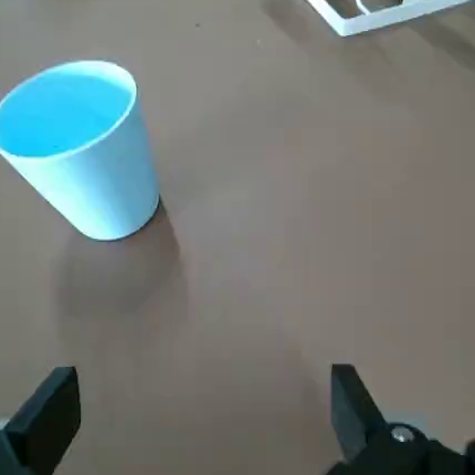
<question>By how much should the gripper move forward to bring its tips level with the blue ceramic cup near (70, 130)? (in millimeters) Leave out the unit.</question>
<answer>116</answer>
<question>Move the jaws to point at the blue ceramic cup near (70, 130): how far each way? (in millimeters) Leave out the unit. Use signs: + is right and down.</question>
<answer>[-91, -95]</answer>
